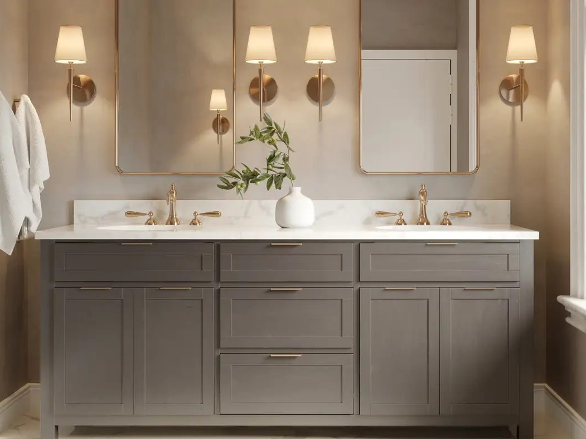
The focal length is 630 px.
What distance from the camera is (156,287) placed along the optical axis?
8.55 feet

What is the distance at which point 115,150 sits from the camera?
309 cm

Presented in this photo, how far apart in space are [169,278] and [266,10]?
1404mm

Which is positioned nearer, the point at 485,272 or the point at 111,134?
the point at 485,272

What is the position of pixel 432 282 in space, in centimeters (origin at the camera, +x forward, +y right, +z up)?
(262, 57, -26)

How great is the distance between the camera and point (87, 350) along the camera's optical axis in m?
2.61

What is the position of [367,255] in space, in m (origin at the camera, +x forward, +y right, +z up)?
(2.61, 0.31, -0.15)

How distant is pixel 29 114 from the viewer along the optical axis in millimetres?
2841

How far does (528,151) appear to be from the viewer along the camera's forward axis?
3104mm

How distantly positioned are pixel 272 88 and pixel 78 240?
118 centimetres

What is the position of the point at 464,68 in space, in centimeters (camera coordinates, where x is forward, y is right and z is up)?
(306, 83, 73)

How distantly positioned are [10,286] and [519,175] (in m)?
2.49

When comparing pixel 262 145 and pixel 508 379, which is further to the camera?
pixel 262 145

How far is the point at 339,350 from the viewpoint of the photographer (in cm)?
263

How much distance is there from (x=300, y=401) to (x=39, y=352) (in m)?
1.26

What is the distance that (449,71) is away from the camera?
305cm

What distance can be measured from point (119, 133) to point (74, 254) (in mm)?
742

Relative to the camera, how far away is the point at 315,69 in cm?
310

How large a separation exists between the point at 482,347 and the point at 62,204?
207 centimetres

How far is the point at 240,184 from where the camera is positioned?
2.86m
